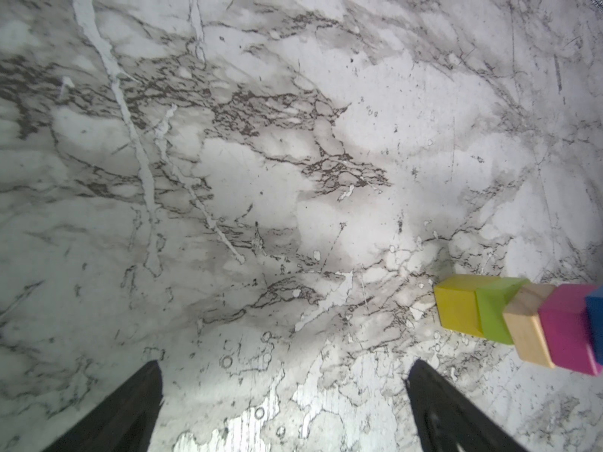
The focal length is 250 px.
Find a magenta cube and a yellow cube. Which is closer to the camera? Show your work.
Magenta cube: pixel (563, 311), depth ≈ 12.1 cm
Yellow cube: pixel (455, 292), depth ≈ 17.0 cm
Comparison: 12.1 < 17.0
Closer to the camera: magenta cube
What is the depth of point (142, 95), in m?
0.118
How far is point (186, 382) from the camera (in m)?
0.116
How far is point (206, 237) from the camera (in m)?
0.125
